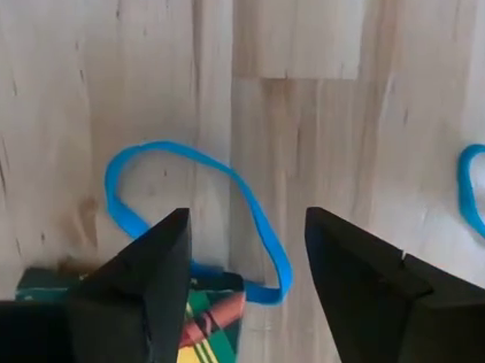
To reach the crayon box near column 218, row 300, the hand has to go left.
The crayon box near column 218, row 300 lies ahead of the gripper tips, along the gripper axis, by 0.5 centimeters.
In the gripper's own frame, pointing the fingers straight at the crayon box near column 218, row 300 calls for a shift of 1.1 centimeters left and 3.5 centimeters down.
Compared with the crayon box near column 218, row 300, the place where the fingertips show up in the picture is higher.
